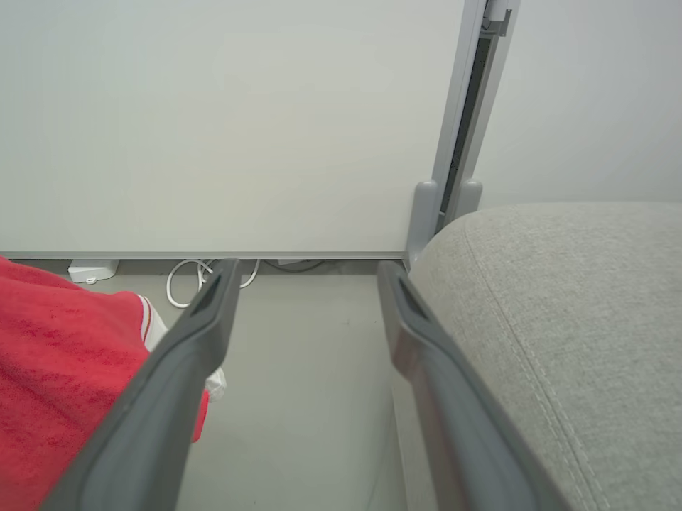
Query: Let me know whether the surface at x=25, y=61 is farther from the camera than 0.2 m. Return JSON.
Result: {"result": true}
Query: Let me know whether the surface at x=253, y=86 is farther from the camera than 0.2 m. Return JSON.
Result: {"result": true}
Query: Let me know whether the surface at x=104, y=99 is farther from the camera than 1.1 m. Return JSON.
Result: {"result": false}
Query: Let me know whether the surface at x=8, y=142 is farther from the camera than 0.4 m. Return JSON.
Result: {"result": true}
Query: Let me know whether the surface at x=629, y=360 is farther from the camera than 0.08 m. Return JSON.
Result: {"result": true}
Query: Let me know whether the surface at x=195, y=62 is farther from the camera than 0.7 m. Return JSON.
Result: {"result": false}
